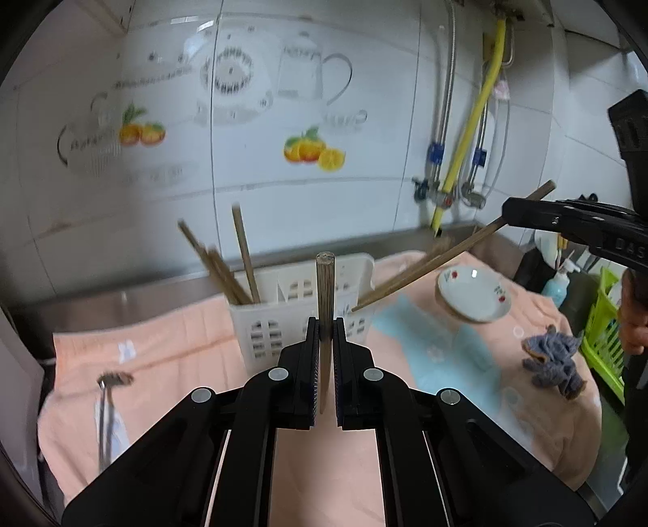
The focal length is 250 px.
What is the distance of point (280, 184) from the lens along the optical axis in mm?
343

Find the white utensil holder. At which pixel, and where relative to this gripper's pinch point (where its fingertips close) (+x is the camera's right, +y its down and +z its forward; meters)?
(299, 320), offset (-0.030, 0.032, 0.148)

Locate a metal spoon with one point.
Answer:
[107,405]

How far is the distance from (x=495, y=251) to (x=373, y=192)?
41.6cm

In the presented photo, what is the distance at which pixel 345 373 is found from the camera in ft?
0.263

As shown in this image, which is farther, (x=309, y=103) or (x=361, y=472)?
(x=309, y=103)

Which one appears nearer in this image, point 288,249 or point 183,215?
point 183,215

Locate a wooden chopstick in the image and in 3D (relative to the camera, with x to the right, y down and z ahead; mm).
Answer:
(325,292), at (0, 13, 110)

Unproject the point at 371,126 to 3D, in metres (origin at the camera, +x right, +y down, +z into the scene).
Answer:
(0.071, -0.216, 0.353)

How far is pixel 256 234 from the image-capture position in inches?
14.42

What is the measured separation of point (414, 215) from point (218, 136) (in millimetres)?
407

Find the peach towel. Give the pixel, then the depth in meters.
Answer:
(169, 345), 0.308 meters

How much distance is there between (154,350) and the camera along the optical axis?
0.977 ft

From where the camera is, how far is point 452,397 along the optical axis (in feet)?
0.209

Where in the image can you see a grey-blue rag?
(553, 360)

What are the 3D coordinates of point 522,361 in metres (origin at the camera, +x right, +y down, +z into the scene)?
(0.375, 0.190, 0.338)

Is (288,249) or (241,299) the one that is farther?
(288,249)

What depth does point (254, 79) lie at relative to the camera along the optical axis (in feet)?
0.803

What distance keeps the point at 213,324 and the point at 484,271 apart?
1.957ft

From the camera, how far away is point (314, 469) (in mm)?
215

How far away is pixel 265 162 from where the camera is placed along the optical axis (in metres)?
0.316

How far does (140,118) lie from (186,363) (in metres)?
0.346
